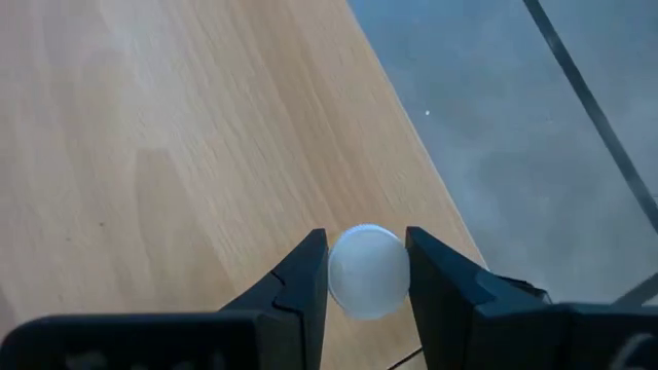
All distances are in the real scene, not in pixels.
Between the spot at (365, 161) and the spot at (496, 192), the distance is 1327 mm.
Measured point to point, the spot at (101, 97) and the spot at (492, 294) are 168 mm apart.
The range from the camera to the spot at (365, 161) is 167 mm.
